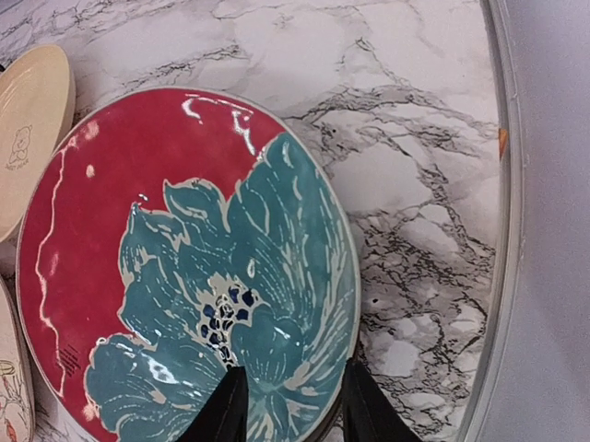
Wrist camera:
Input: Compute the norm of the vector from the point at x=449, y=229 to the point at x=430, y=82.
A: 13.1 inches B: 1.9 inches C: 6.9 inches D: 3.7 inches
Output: D
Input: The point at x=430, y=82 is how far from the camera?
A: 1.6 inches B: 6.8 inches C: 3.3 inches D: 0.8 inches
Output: B
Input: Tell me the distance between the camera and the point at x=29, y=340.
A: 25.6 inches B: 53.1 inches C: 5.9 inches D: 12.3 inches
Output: C
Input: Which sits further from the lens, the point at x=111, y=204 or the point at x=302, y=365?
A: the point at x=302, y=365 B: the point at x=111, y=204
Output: B
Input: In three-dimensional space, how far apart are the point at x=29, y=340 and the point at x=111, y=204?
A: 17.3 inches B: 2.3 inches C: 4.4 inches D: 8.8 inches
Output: C
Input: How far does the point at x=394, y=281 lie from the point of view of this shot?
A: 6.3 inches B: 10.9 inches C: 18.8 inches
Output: A
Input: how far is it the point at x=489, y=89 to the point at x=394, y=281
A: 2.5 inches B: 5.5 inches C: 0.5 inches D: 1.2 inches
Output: B
